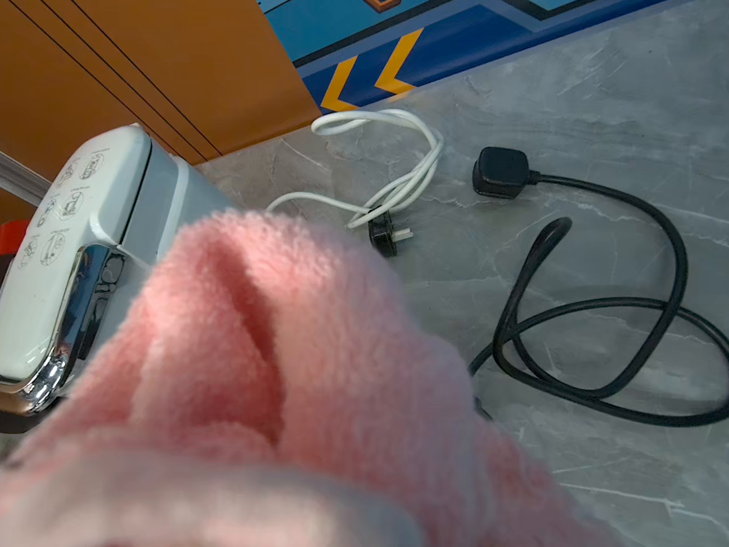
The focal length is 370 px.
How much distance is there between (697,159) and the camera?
0.352 m

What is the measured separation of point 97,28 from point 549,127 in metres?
0.549

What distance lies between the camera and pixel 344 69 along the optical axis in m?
0.507

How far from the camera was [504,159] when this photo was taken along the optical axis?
375mm

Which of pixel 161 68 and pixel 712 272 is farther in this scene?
pixel 161 68

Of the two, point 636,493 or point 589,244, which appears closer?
point 636,493

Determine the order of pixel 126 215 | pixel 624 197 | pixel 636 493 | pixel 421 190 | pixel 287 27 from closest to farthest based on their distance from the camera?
pixel 126 215 → pixel 636 493 → pixel 624 197 → pixel 421 190 → pixel 287 27

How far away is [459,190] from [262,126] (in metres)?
0.339

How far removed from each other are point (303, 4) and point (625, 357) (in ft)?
1.502

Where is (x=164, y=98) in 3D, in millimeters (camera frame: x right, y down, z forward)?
(-304, -245, 538)

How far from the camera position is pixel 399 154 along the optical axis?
47.3 centimetres

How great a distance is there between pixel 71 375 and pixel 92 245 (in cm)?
7.6

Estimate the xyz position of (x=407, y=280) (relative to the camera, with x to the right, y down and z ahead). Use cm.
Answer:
(4.2, 0.7, 39.8)

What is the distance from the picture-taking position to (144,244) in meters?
0.249

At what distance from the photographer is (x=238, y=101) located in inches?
21.38

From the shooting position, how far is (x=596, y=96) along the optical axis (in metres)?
0.410

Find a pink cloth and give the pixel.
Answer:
(260, 408)

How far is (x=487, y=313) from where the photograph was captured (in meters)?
0.357
